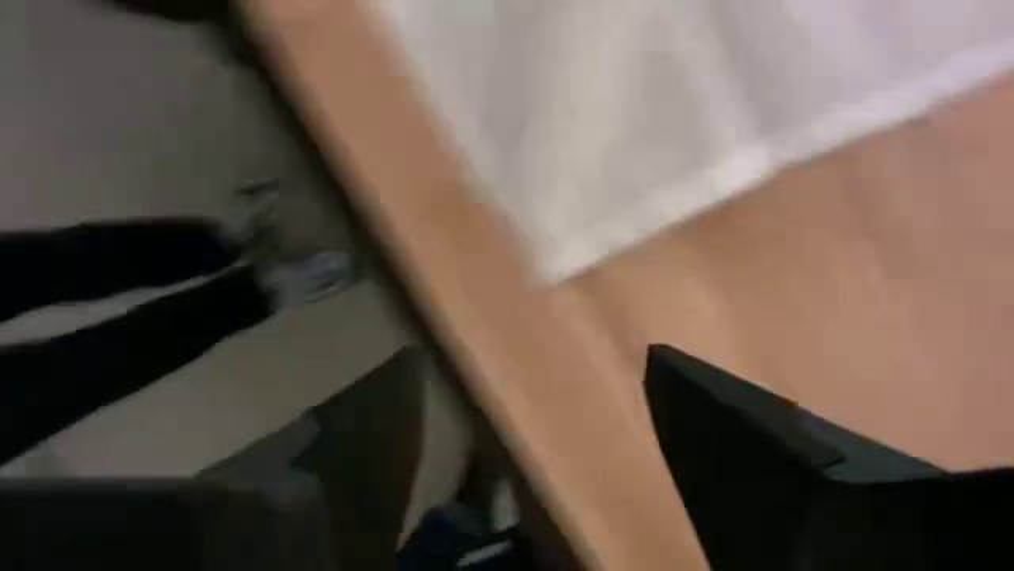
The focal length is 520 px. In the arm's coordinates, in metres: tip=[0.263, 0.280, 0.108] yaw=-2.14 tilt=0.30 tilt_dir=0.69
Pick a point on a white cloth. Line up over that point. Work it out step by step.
White cloth: at (625, 105)
Where the gripper would land: (608, 261)
Gap right in the picture ≈ 0.003 m
Gap up in the picture ≈ 0.060 m
Picture right, in the arm's axes = (cos(yaw), sin(yaw)) = (cos(-2.14), sin(-2.14)) = (-0.539, -0.842)
Picture up, in the arm's axes = (-sin(yaw), cos(yaw)) = (0.842, -0.539)
Move = gap right · picture right + gap up · picture up = 0.003 · (-0.539, -0.842) + 0.060 · (0.842, -0.539) = (0.049, -0.035) m
Goal = tip + move = (0.263, 0.280) + (0.049, -0.035) = (0.312, 0.245) m
Distance to move = √(0.049² + (-0.035)²) = 0.060 m
Already lined up (within 0.02 m)? 0.060 ≥ 0.02, so no
